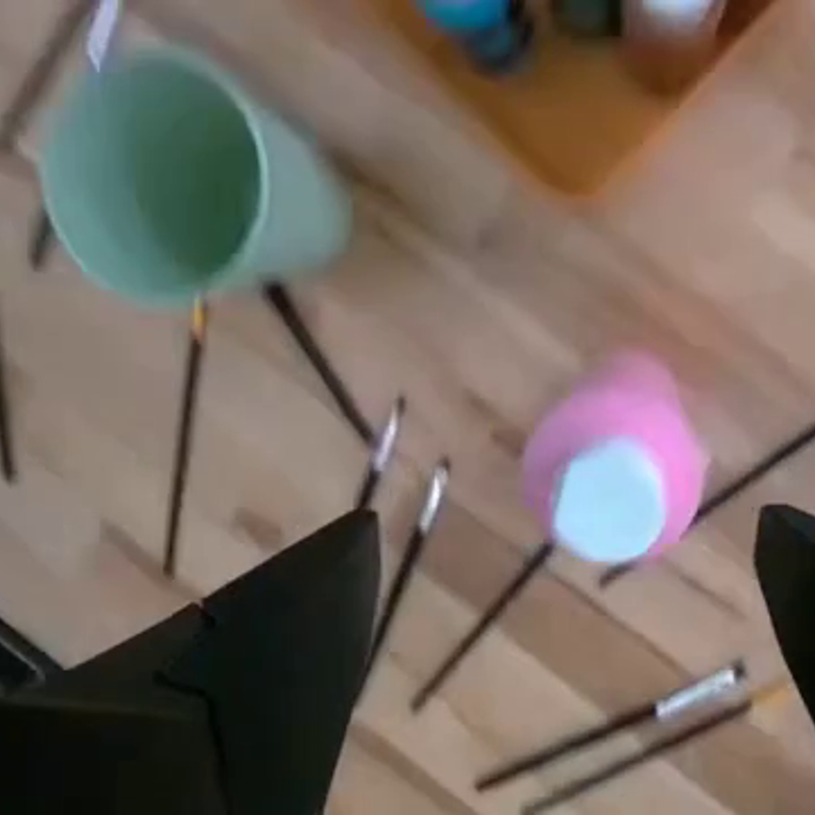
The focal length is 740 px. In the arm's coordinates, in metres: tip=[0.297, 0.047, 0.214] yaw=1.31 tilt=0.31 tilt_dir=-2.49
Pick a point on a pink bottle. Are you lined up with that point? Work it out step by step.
Pink bottle: pixel (616, 460)
Where the gripper would land: (630, 436)
Offset right in the image: about -0.003 m
Offset up in the image: about -0.004 m
Image right, in the arm's axes = (cos(yaw), sin(yaw)) = (cos(1.31), sin(1.31)) = (0.258, 0.966)
Image up, in the arm's axes = (-sin(yaw), cos(yaw)) = (-0.966, 0.258)
Move = offset right * image right + offset up * image up = -0.003 * (0.258, 0.966) + (-0.004) * (-0.966, 0.258) = (0.003, -0.004) m
Goal = tip + move = (0.297, 0.047) + (0.003, -0.004) = (0.300, 0.043) m
Length of the move = sqrt(0.003^2 + (-0.004)^2) = 0.005 m
Lined up (within 0.02 m)? 0.005 < 0.02, so yes
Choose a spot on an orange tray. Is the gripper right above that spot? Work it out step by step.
Orange tray: pixel (571, 114)
Where the gripper would land: (630, 436)
Offset right in the image: about -0.042 m
Offset up in the image: about 0.107 m
Image right, in the arm's axes = (cos(yaw), sin(yaw)) = (cos(1.31), sin(1.31)) = (0.258, 0.966)
Image up, in the arm's axes = (-sin(yaw), cos(yaw)) = (-0.966, 0.258)
Move = offset right * image right + offset up * image up = -0.042 * (0.258, 0.966) + 0.107 * (-0.966, 0.258) = (-0.114, -0.013) m
Goal = tip + move = (0.297, 0.047) + (-0.114, -0.013) = (0.183, 0.034) m
Length of the move = sqrt((-0.114)^2 + (-0.013)^2) = 0.115 m
Lined up (within 0.02 m)? 0.115 >= 0.02, so no
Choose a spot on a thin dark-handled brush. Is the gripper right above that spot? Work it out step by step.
Thin dark-handled brush: pixel (198, 324)
Where the gripper would land: (630, 436)
Offset right in the image: about -0.223 m
Offset up in the image: about 0.016 m
Image right, in the arm's axes = (cos(yaw), sin(yaw)) = (cos(1.31), sin(1.31)) = (0.258, 0.966)
Image up, in the arm's axes = (-sin(yaw), cos(yaw)) = (-0.966, 0.258)
Move = offset right * image right + offset up * image up = -0.223 * (0.258, 0.966) + 0.016 * (-0.966, 0.258) = (-0.073, -0.211) m
Goal = tip + move = (0.297, 0.047) + (-0.073, -0.211) = (0.224, -0.164) m
Length of the move = sqrt((-0.073)^2 + (-0.211)^2) = 0.223 m
Lined up (within 0.02 m)? 0.223 >= 0.02, so no
